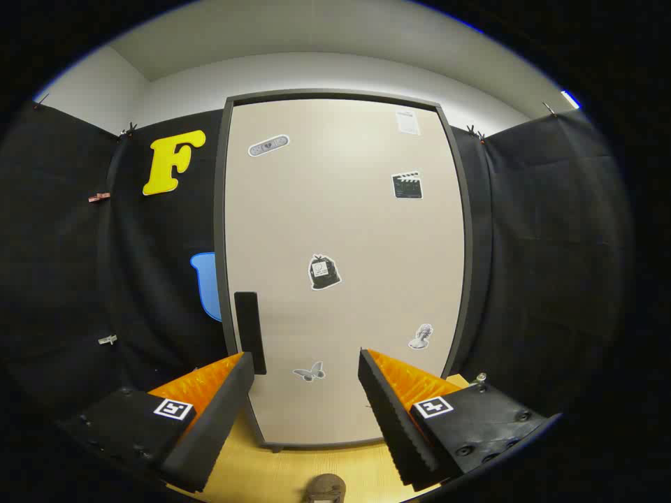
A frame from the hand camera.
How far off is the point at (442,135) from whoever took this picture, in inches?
Around 13 inches.
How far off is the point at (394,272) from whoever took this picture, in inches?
Around 13 inches.
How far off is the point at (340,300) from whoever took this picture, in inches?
Around 13 inches.
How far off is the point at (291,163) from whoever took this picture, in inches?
Around 12 inches.
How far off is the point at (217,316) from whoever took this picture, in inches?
Around 28 inches.
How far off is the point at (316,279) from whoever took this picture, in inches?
Around 13 inches.
